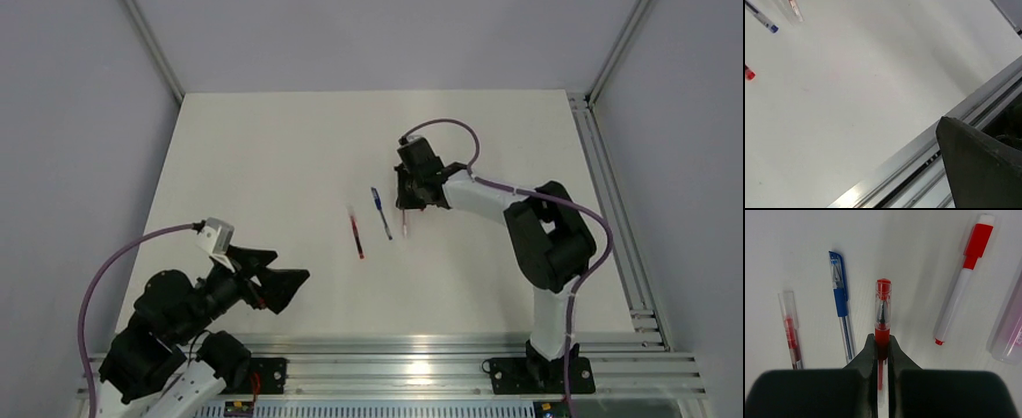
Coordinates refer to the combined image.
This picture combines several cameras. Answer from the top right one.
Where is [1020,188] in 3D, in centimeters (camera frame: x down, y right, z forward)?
(2.0, 3.2, 9.1)

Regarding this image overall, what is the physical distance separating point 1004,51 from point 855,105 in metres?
0.389

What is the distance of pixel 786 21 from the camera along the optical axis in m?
0.473

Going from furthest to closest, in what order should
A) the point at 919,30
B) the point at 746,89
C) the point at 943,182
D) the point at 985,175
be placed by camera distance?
the point at 919,30 > the point at 943,182 > the point at 746,89 > the point at 985,175

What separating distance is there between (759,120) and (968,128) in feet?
1.031

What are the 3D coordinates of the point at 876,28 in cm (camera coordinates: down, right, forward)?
(-11.8, -1.2, 56.2)

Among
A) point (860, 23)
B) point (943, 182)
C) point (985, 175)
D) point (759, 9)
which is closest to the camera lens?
point (985, 175)

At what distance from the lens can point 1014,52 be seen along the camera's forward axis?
750 millimetres

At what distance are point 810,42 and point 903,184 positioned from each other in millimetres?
224

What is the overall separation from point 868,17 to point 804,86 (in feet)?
0.587

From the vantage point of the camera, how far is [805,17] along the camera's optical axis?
1.622ft

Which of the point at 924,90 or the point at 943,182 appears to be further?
the point at 924,90

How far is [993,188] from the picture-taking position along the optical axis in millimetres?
106

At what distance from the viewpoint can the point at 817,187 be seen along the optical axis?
40.1 centimetres

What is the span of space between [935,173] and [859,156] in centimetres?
11.5

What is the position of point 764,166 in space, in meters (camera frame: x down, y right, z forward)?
(0.067, -0.127, 0.377)

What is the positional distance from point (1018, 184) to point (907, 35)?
52.0cm

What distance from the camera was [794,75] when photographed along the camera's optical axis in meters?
0.443

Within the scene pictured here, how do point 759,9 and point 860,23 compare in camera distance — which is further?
point 860,23

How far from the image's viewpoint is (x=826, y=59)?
484 mm

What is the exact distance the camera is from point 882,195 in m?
0.442

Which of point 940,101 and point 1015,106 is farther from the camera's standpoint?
point 1015,106

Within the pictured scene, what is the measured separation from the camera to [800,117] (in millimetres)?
424
